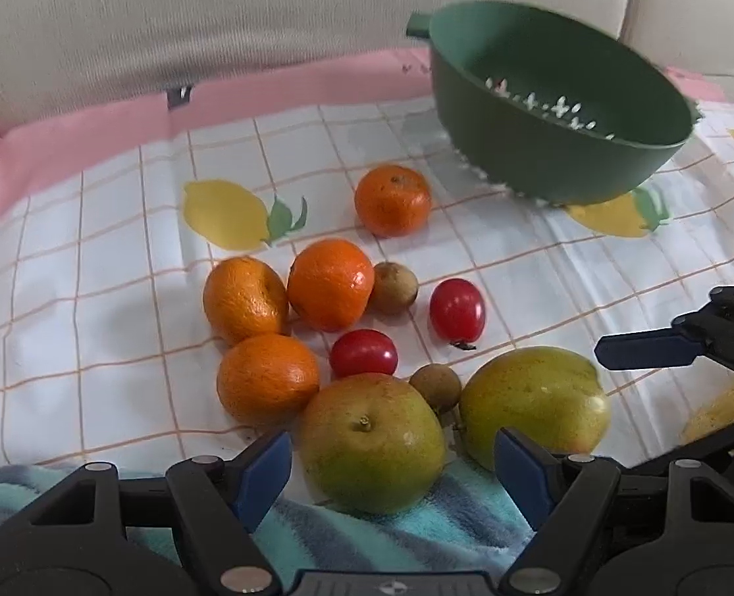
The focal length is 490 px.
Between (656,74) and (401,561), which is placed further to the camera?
(656,74)

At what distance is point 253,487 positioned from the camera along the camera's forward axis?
0.105m

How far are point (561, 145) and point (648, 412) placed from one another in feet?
0.535

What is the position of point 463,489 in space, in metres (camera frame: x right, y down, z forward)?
(0.044, 0.088, 0.211)

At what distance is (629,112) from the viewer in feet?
1.112

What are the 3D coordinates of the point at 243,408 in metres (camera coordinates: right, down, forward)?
(-0.054, 0.047, 0.205)

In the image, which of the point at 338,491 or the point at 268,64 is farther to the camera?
the point at 268,64

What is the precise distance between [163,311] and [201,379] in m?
0.047

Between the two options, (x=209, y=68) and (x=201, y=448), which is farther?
(x=209, y=68)

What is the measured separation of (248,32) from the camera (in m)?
0.398

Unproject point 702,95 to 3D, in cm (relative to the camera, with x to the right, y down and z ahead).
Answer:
(42.4, -26.7, 48.2)

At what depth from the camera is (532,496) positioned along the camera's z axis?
0.347 ft

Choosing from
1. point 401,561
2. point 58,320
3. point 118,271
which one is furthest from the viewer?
point 118,271

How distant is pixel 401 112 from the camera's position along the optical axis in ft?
1.206

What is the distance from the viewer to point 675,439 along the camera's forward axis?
0.795 ft

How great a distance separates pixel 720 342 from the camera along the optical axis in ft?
0.548

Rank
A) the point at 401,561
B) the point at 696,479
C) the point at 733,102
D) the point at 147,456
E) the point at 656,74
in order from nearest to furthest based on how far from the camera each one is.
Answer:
the point at 696,479 → the point at 401,561 → the point at 147,456 → the point at 656,74 → the point at 733,102

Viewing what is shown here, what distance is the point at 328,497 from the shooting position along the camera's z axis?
19.1 centimetres

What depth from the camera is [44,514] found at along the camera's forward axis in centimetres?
6.7

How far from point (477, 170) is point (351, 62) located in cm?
17.3

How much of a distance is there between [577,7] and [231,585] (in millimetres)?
635

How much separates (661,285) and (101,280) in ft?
1.189

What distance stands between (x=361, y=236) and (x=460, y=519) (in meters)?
0.171
